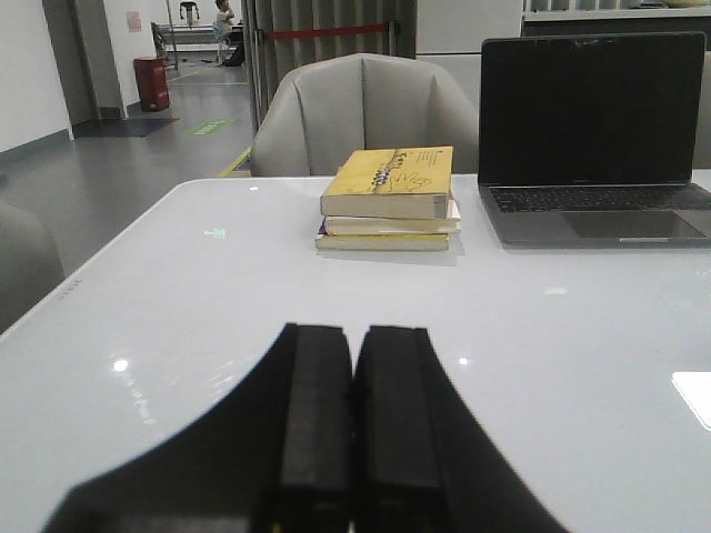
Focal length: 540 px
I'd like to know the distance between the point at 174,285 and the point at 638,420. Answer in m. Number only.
0.431

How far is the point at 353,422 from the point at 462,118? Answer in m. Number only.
1.057

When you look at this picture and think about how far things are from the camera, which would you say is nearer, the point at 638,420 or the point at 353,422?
point at 353,422

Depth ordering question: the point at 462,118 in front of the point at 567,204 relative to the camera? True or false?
false

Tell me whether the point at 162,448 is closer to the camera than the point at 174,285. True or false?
true

